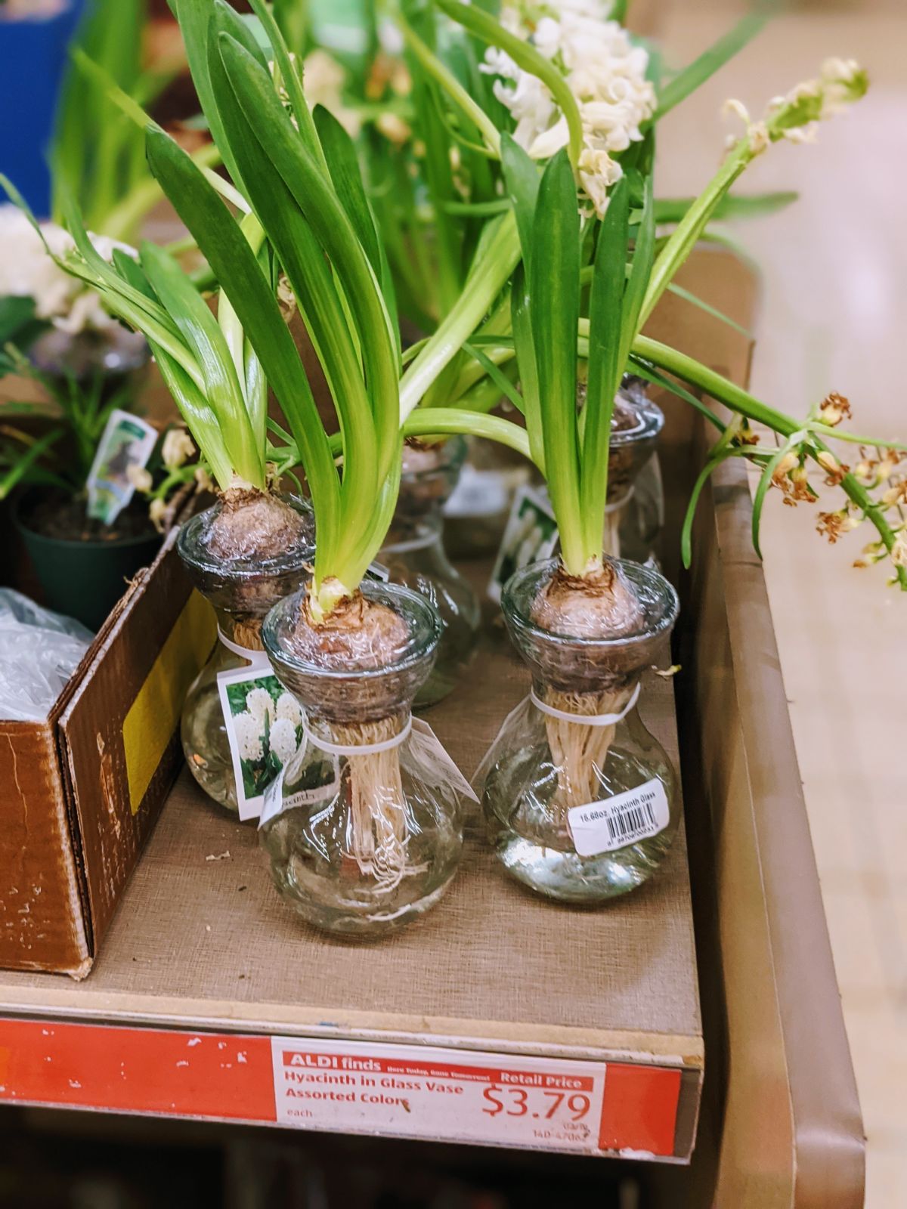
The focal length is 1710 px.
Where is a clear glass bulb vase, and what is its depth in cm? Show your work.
Pixel: (363, 777)
Edges: (363, 584), (363, 935)
Apparent size = 935 - 584 = 351 px
Physical size: about 14.4 cm
Depth = focal length * physical size / apparent size = 1710 * 14.4 / 351 = 70.2 cm
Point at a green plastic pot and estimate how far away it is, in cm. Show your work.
Pixel: (85, 570)
Edges: (33, 566), (149, 565)
Apparent size = sqrt((149 - 33)^2 + (566 - 565)^2) = 116 px
Physical size: about 6.4 cm
Depth = focal length * physical size / apparent size = 1710 * 6.4 / 116 = 94.3 cm
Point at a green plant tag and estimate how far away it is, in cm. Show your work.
Pixel: (258, 729)
Edges: (255, 650), (258, 816)
Apparent size = sqrt((258 - 255)^2 + (816 - 650)^2) = 166 px
Physical size: about 7.3 cm
Depth = focal length * physical size / apparent size = 1710 * 7.3 / 166 = 75.2 cm
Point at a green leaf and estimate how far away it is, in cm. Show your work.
Pixel: (312, 302)
Edges: (215, 56), (370, 509)
Apparent size = sqrt((370 - 215)^2 + (509 - 56)^2) = 479 px
Physical size: about 17.8 cm
Depth = focal length * physical size / apparent size = 1710 * 17.8 / 479 = 63.5 cm
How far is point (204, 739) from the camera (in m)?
0.78
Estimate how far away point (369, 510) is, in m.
0.68
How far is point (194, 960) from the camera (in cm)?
70.2
